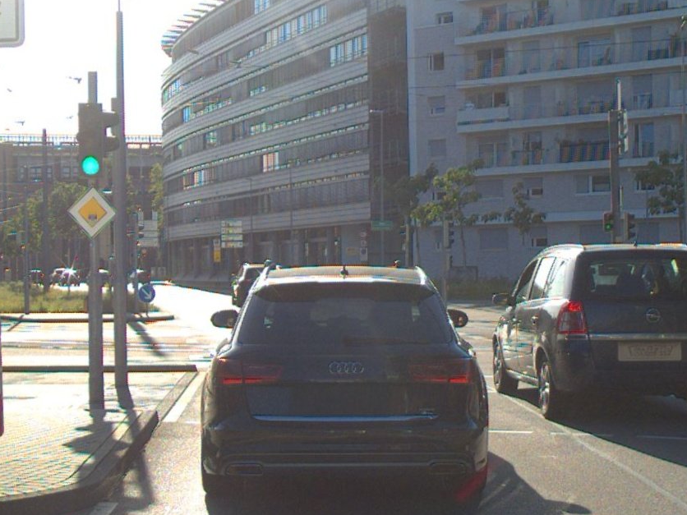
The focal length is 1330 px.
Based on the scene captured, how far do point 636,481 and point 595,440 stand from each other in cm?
202

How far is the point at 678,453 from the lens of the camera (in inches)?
403

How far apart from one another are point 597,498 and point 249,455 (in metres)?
2.37

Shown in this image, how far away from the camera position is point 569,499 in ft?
27.4

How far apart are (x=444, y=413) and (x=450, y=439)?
8.1 inches

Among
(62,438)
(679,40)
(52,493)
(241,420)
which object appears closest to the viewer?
(241,420)

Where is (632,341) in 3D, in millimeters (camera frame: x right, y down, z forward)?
(2551, 703, 11700)

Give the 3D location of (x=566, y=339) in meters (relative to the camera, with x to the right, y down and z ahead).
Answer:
(2.00, 0.70, 11.88)

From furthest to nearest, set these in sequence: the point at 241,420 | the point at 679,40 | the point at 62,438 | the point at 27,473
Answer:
the point at 679,40, the point at 62,438, the point at 27,473, the point at 241,420

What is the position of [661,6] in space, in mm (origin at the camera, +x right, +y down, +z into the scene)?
(19002, -14273, 78787)

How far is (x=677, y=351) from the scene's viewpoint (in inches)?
465

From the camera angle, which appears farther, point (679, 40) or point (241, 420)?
point (679, 40)

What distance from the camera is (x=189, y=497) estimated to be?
8.55m

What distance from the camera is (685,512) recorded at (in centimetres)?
793

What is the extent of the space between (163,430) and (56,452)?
7.17ft

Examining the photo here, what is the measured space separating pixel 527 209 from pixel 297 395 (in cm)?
6576

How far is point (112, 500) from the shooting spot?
8.39 m

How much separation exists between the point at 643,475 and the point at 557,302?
3.60 m

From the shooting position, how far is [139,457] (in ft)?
33.5

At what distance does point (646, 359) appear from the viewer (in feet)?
38.5

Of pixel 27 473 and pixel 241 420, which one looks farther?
pixel 27 473

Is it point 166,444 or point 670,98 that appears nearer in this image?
point 166,444

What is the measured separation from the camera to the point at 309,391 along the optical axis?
7.50 meters
